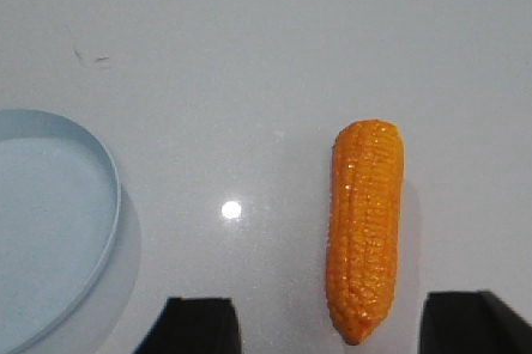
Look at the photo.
Relative to the plate located at (x=28, y=185), is the corn on the left or the right in the image?
A. left B. right
B
Is the corn narrow enough to fit between gripper fingers that open to 0.02 m?
A. Yes B. No
B
